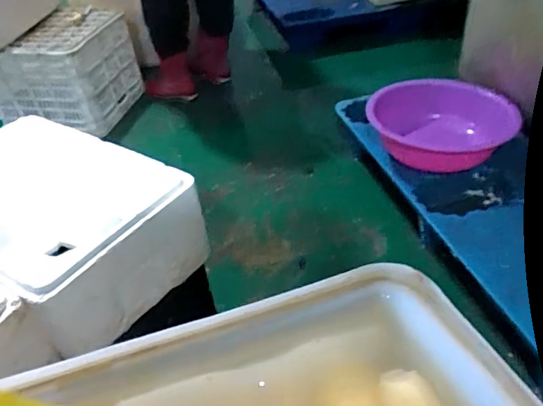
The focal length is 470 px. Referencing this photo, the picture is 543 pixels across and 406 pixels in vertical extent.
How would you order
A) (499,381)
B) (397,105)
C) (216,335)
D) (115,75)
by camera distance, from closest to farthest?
1. (499,381)
2. (216,335)
3. (397,105)
4. (115,75)

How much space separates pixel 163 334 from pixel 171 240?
296mm

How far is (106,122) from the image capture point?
5.120ft

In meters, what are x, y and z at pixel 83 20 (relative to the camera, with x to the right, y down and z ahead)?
(-0.622, -0.603, 1.562)

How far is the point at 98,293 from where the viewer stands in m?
0.678

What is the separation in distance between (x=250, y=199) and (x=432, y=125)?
50.4 centimetres

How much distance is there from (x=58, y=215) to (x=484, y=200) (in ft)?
2.958

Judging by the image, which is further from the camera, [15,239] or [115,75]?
[115,75]

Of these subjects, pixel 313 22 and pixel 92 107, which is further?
pixel 313 22

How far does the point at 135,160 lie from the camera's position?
814mm

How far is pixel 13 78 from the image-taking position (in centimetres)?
143.4

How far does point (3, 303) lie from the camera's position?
1.895 feet

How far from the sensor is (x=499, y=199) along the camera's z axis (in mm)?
1048

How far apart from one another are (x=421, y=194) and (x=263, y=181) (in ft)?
1.378

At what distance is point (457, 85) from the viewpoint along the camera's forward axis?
1.189 m

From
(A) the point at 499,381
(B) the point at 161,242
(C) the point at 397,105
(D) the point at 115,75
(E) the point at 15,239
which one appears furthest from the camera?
(D) the point at 115,75

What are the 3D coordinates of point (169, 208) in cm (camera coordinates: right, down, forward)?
(-15.3, 0.8, 70.7)

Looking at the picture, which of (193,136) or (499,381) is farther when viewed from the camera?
(193,136)

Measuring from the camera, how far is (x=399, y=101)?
1.216 metres

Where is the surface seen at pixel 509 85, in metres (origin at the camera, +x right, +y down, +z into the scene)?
(0.605, -0.298, 1.203)

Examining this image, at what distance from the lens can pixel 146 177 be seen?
813 millimetres

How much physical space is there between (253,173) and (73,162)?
0.554 meters

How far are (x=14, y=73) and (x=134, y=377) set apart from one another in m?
1.284
